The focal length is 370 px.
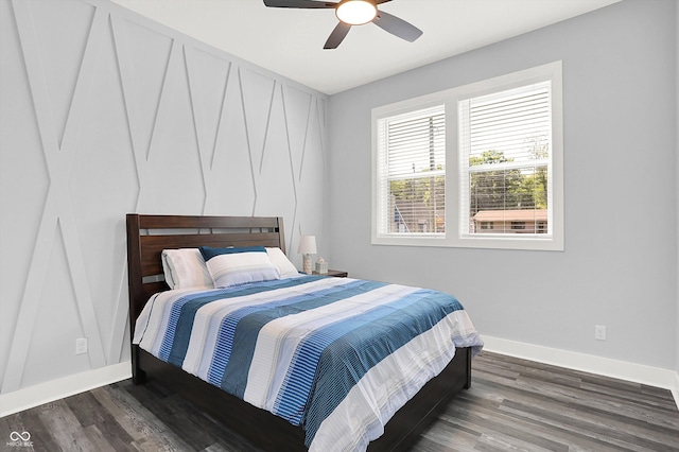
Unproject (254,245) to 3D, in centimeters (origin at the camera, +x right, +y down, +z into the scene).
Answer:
(-89, 20, 381)

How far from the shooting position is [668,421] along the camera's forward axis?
7.30ft

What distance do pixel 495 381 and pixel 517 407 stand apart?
16.9 inches

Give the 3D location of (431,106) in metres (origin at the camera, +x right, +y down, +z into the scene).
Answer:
(0.98, -1.28, 3.93)

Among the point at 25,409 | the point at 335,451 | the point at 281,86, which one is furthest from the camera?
the point at 281,86

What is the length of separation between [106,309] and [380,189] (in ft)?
9.80

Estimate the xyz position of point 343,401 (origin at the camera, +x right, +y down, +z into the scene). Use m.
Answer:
(0.02, 0.73, 1.52)

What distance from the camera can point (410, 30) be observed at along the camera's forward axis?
249 cm

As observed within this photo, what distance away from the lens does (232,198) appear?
12.2 ft

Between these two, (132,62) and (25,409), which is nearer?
(25,409)

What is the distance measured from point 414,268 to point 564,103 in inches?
82.0

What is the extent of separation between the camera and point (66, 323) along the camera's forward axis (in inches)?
103

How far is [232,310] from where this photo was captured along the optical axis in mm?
2205

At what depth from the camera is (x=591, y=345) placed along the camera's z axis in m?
3.00

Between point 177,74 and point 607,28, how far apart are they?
3.59 metres

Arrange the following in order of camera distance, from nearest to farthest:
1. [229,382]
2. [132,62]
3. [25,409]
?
[229,382]
[25,409]
[132,62]

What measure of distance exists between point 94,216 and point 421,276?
305 cm

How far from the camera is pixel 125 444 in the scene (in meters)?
2.00

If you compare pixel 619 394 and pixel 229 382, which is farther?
pixel 619 394

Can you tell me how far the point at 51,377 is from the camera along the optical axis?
8.34 ft

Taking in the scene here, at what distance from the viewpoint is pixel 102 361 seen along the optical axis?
280cm

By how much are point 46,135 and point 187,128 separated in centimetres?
107
